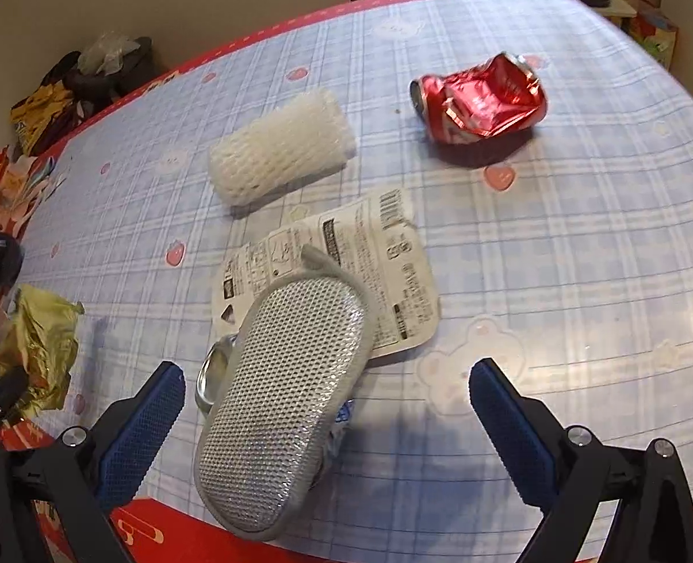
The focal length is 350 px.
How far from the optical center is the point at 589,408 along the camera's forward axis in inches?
6.45

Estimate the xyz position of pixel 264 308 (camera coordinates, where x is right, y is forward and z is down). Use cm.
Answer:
(-5.0, 21.5, 1.7)

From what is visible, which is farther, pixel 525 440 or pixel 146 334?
pixel 146 334

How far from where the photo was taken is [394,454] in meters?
0.19

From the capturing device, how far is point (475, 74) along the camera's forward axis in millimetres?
234

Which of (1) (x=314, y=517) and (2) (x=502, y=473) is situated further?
(1) (x=314, y=517)

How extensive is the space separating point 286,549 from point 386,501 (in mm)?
79

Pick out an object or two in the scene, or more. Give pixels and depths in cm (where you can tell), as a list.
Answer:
- silver can [211, 379]
- white printed package [383, 253]: 20.2 cm
- white foam net [280, 144]
- crushed red can [481, 103]: 22.1 cm

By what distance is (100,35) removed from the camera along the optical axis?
814 mm

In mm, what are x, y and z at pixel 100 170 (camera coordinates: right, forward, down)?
(-404, 461, -179)

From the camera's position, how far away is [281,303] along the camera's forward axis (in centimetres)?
21.2

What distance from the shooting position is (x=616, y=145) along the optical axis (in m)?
0.21

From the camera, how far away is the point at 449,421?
7.52 inches

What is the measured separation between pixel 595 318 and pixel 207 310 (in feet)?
0.94

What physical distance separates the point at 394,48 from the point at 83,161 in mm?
590

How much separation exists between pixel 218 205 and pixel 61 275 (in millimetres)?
305

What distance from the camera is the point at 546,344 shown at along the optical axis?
0.616 feet

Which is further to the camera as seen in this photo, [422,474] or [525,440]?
[422,474]
